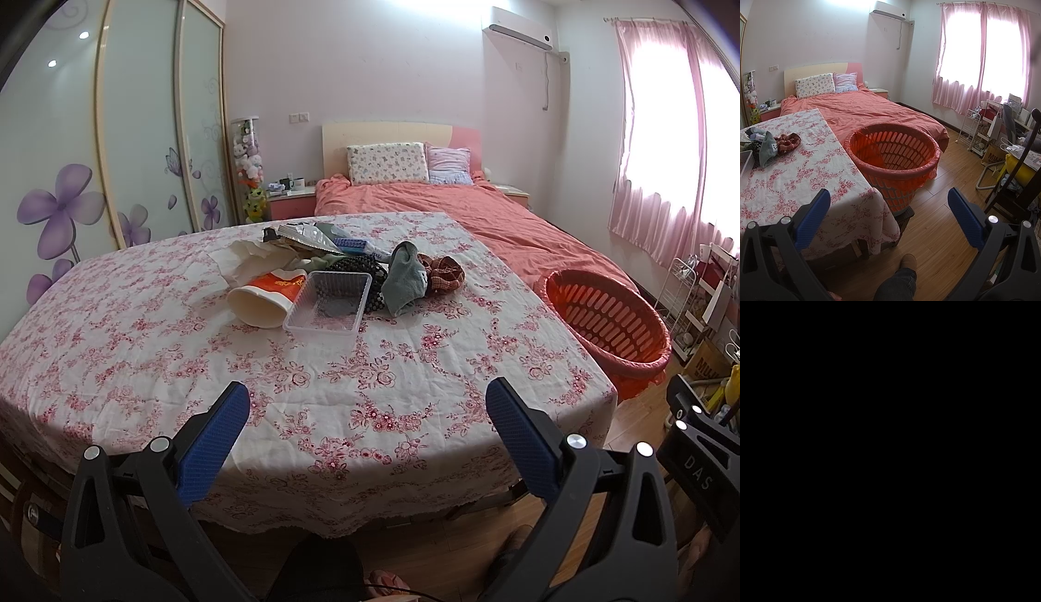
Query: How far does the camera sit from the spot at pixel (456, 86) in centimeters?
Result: roughly 204.3 cm
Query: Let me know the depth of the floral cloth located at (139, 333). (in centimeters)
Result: roughly 29.2 cm
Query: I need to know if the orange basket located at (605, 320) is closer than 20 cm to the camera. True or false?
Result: false
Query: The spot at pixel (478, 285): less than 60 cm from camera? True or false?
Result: true
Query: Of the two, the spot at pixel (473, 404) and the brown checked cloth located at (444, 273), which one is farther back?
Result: the brown checked cloth located at (444, 273)
